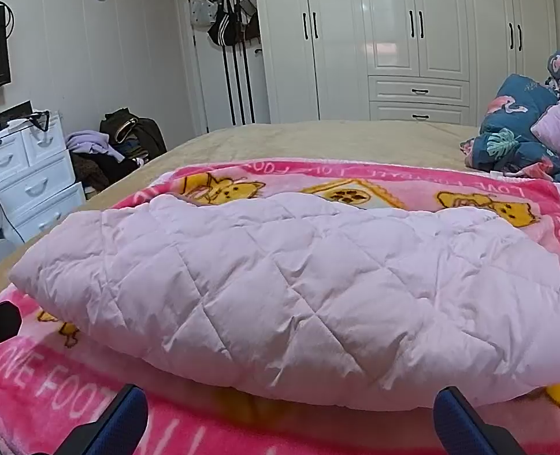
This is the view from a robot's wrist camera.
Prompt: Please report the distance between the lens and the lilac quilted garment at x=294, y=304.
Response: approximately 0.26 m

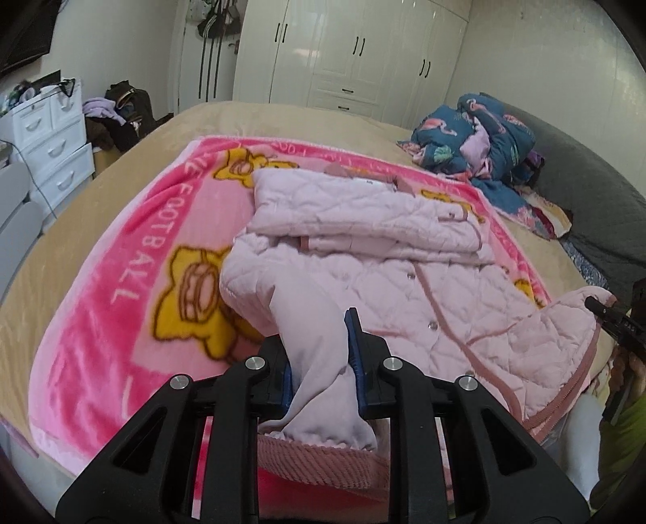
Prompt: Please report the distance between the lens and the surface at x=210, y=94.
Response: approximately 2.44 m

